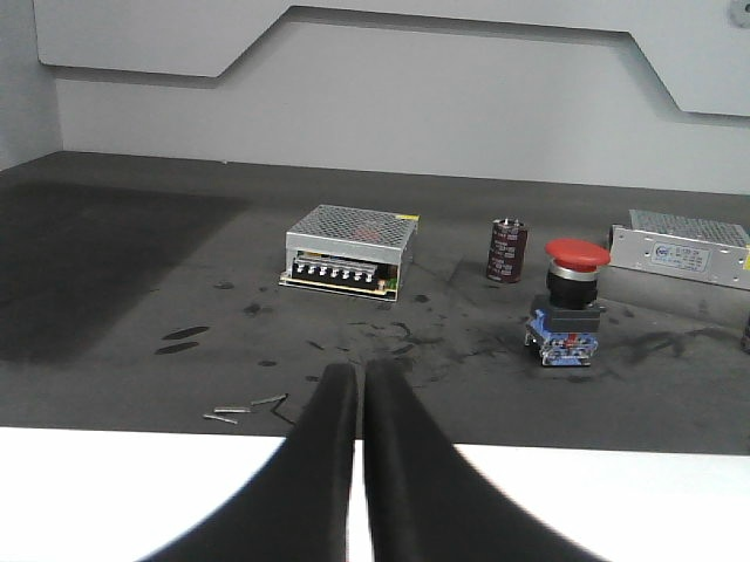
Operator: Fingertips to the red mushroom-cap switch: how far?
Robot: 269 millimeters
